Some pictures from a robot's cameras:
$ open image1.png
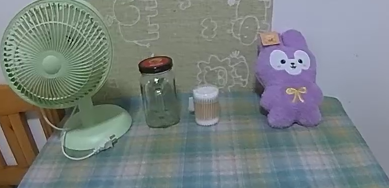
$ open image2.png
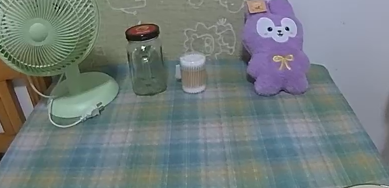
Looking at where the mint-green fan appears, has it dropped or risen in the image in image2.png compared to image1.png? risen
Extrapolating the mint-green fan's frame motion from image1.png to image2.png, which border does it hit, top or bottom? top
